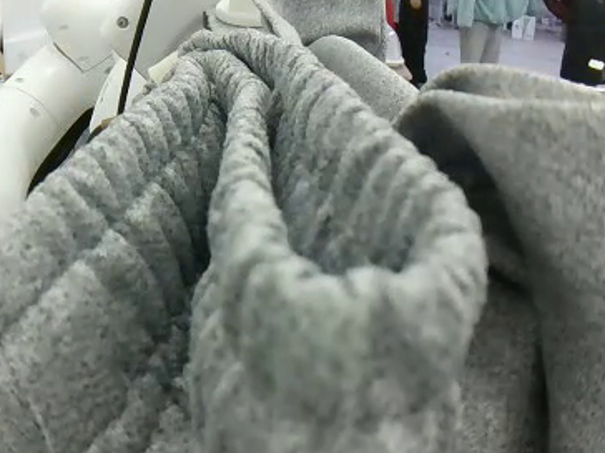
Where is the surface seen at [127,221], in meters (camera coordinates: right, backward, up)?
(-0.025, -0.083, 0.001)

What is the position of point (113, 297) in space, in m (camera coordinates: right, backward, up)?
(-0.026, -0.080, -0.010)

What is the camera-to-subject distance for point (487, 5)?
3.438 m

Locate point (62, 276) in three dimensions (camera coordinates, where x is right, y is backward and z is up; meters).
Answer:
(-0.033, -0.077, -0.007)

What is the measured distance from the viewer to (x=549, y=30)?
5.683 m

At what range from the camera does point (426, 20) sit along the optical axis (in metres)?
4.639

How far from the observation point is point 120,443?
7.9cm

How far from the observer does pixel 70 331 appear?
2.98 inches

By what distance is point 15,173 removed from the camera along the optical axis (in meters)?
0.612

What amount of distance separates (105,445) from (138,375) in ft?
0.037

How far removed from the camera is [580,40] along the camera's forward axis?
3361 mm

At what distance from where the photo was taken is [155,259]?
0.085 metres

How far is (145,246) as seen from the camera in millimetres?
84
